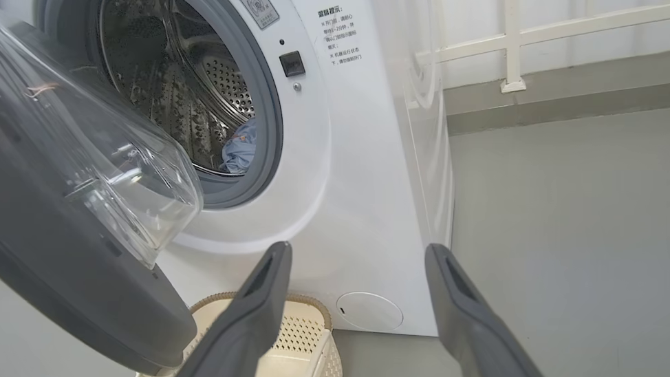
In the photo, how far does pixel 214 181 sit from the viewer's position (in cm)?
52.6

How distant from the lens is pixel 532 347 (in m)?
0.460

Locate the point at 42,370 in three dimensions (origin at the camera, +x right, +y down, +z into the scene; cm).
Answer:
(-66.7, 41.5, 74.7)

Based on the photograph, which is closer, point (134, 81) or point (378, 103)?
point (378, 103)

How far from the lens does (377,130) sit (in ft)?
1.087

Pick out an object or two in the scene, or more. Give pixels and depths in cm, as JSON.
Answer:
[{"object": "white railing", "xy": [511, 19], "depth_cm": 90.6}, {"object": "low grey kerb", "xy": [595, 90], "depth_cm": 88.3}]

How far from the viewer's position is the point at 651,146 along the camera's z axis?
2.432 ft

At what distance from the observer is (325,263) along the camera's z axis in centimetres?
46.9

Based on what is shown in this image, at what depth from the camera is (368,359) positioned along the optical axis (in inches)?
20.85

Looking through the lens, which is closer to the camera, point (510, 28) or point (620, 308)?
point (620, 308)

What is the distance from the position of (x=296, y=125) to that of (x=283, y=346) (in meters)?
0.380

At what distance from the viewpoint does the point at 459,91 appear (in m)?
1.121

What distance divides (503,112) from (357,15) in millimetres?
847

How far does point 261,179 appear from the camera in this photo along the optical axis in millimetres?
439

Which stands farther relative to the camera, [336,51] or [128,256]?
[336,51]

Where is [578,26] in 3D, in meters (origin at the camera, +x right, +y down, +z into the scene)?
(0.666, -0.443, 0.877)

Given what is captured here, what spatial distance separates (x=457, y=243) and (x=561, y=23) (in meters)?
0.715
